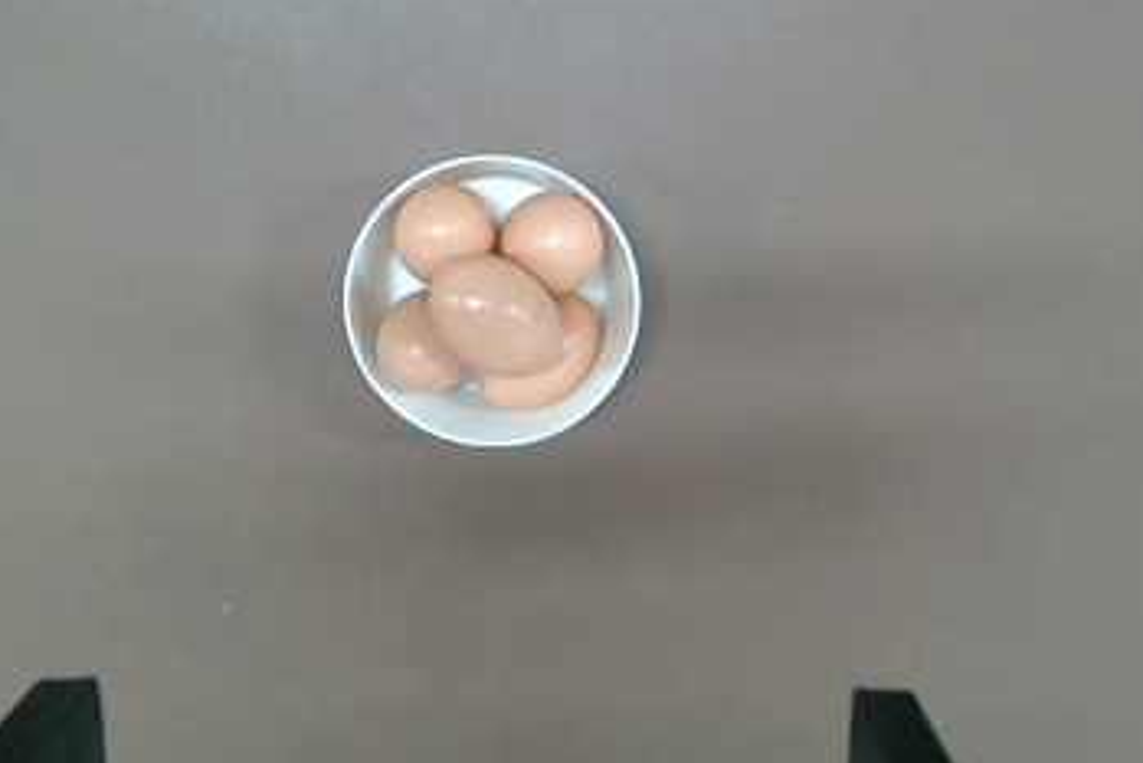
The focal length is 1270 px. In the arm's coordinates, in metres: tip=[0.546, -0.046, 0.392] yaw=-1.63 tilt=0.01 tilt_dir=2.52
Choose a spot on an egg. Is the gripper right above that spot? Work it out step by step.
Egg: pixel (492, 312)
Going straight down, the gripper lands at: (537, 307)
Error right in the picture ≈ -0.017 m
Error up in the picture ≈ -0.001 m
Picture right, in the arm's axes = (cos(yaw), sin(yaw)) = (cos(-1.63), sin(-1.63)) = (-0.059, -0.998)
Picture up, in the arm's axes = (-sin(yaw), cos(yaw)) = (0.998, -0.059)
Move = error right × picture right + error up × picture up = -0.017 × (-0.059, -0.998) + (-0.001) × (0.998, -0.059) = (0.000, 0.017) m
New position = tip + move = (0.546, -0.046) + (0.000, 0.017) = (0.546, -0.029) m
Distance to move = √(0.000² + 0.017²) = 0.017 m
Lined up (within 0.02 m)? 0.017 < 0.02, so yes
